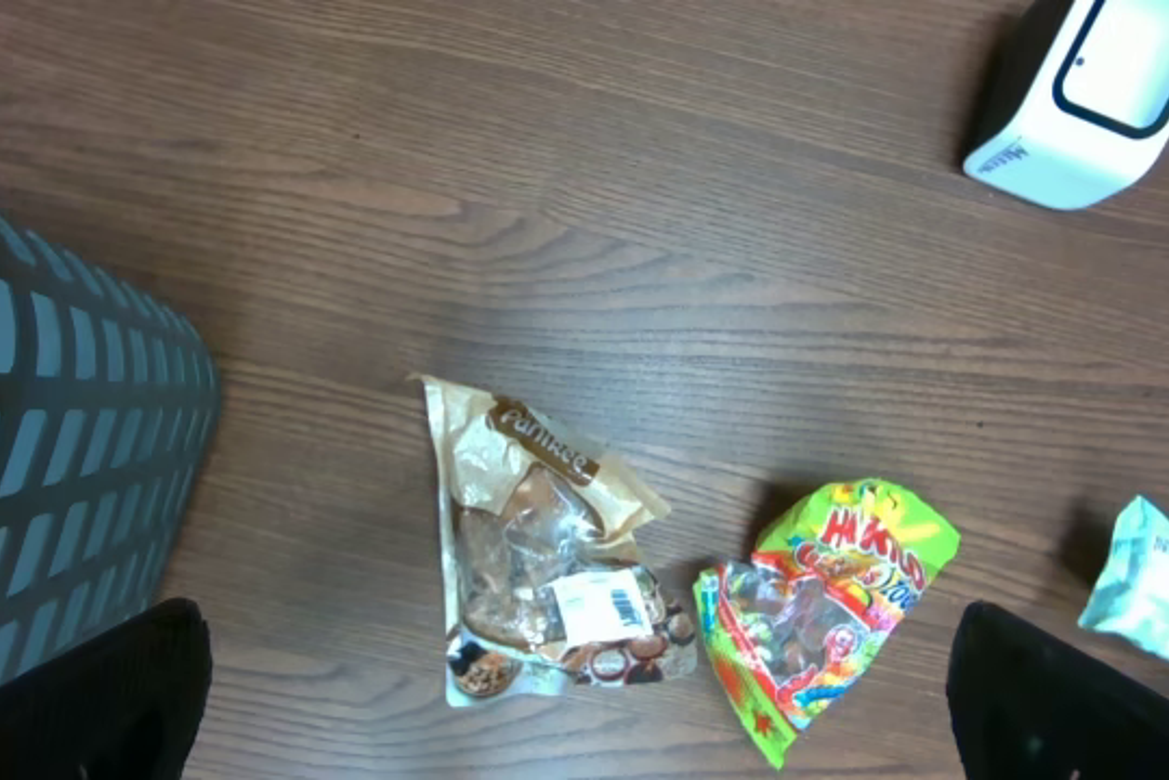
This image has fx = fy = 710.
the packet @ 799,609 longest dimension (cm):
15.5
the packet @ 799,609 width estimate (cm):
9.2
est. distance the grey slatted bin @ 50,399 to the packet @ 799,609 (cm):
36.6
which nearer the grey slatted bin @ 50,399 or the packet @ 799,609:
grey slatted bin
